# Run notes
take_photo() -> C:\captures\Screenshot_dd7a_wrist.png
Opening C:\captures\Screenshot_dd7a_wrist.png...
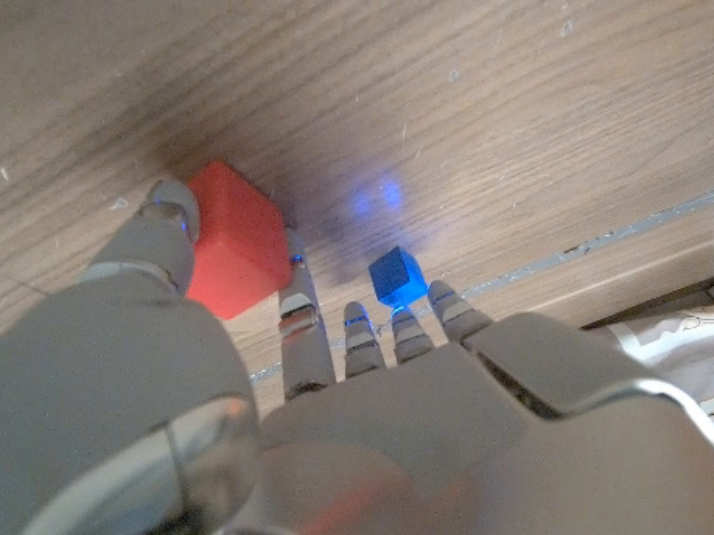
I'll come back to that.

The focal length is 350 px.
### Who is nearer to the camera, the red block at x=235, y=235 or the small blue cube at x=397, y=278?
red block

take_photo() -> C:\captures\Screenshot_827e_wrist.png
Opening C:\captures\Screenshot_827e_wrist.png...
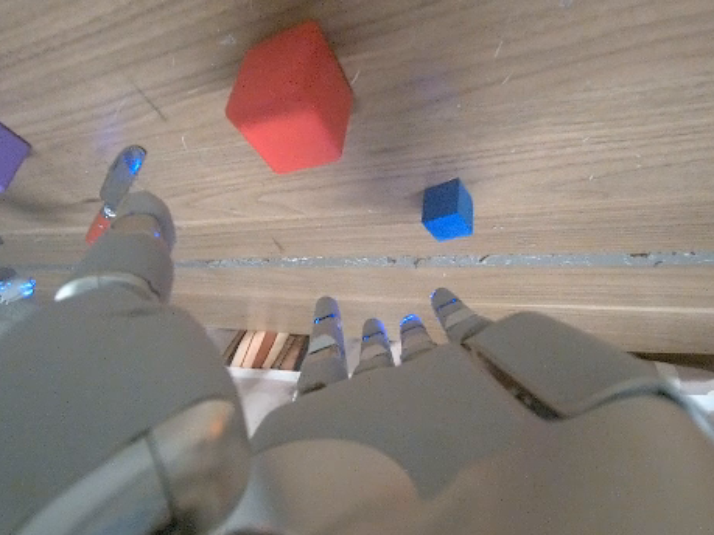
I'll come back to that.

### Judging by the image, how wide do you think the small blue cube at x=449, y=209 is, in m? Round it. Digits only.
0.03

